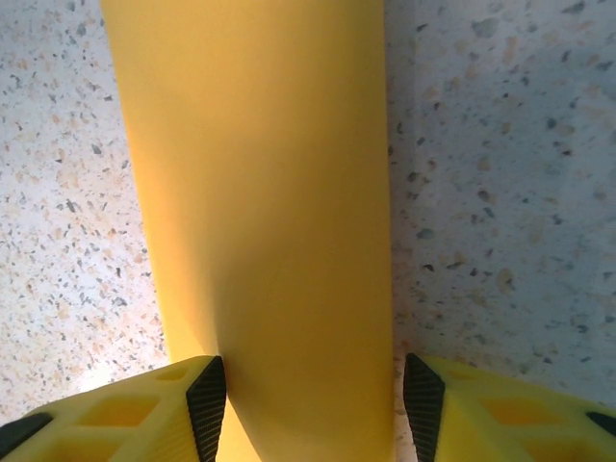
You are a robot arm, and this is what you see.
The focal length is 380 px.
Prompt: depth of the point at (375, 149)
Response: 81 millimeters or so.

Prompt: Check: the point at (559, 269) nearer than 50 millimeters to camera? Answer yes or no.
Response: No.

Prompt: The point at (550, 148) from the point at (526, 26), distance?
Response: ~23 millimeters

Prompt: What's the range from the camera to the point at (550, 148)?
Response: The point at (550, 148) sits about 73 millimeters away.

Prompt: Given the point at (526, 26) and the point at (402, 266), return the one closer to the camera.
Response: Should be the point at (526, 26).

